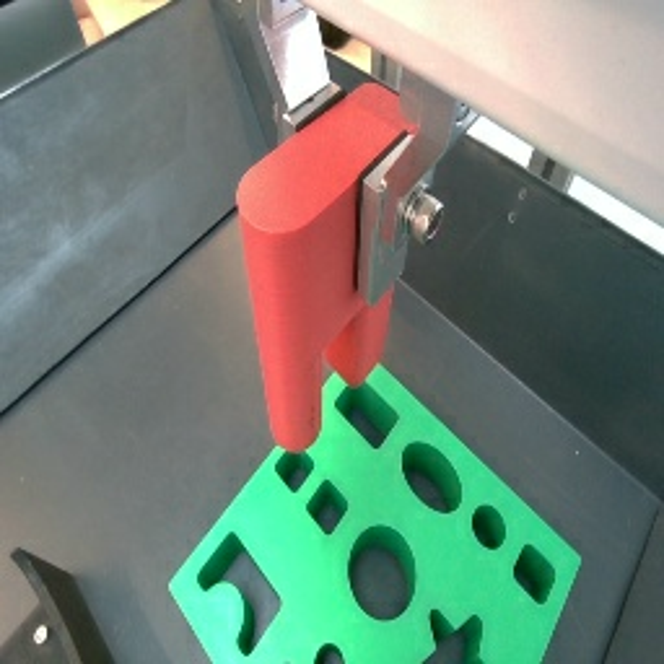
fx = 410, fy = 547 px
From the viewpoint of this photo, the point at (556, 130) is 66 mm away.
The distance from the camera to the point at (411, 268) is 487 mm.
The range from the camera to the point at (320, 92) is 128 mm.
Measured in 3D, the distance from the point at (411, 268) to the point at (185, 346) is 276 mm.
The depth of the point at (213, 271) is 519 mm.
